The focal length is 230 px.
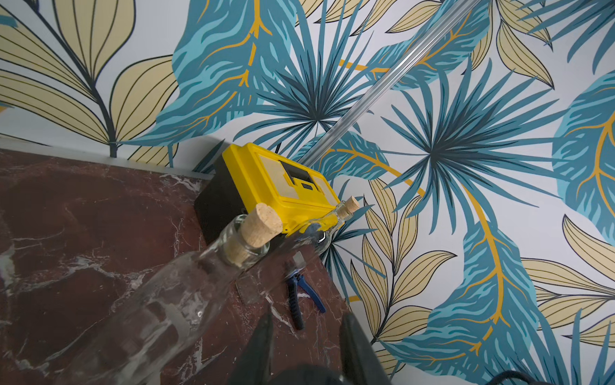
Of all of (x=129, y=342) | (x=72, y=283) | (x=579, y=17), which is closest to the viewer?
(x=129, y=342)

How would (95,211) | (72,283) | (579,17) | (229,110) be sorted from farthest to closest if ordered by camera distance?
(579,17)
(229,110)
(95,211)
(72,283)

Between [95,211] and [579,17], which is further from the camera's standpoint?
[579,17]

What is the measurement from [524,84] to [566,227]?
33.9 cm

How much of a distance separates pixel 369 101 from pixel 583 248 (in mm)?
622

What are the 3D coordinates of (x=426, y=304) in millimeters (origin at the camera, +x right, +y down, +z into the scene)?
(334, 294, 658)

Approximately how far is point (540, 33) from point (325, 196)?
2.182 ft

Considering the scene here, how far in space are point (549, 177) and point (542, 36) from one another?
0.334 metres

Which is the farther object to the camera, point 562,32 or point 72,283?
point 562,32

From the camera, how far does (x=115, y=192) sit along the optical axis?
0.381m

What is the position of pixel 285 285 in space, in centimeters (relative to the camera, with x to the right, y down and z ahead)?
(-5.4, 20.8, 55.9)

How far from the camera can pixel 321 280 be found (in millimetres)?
702

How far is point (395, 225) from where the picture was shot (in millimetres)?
710

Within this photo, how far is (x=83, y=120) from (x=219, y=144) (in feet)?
0.820

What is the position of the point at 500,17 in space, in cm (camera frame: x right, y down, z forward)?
(52.6, -44.5, 62.7)

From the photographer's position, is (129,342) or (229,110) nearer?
(129,342)

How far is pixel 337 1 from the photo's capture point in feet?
1.530

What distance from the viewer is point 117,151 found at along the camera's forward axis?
43.5 cm

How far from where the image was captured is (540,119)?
1.859 ft

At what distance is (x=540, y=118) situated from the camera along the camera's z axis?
1.860 ft

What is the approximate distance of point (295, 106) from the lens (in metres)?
0.630

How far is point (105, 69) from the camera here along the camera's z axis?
334mm

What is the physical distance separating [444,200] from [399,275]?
24.2cm
